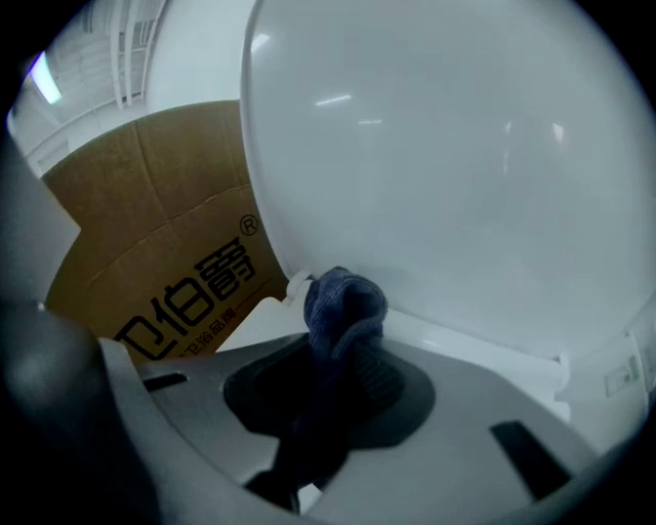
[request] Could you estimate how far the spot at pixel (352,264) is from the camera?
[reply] Depth: 0.138 metres.
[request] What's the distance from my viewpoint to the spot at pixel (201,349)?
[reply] Maybe 0.199 metres.
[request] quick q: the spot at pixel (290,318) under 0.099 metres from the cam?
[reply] no
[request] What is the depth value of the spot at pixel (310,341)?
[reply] 0.087 metres from the camera.
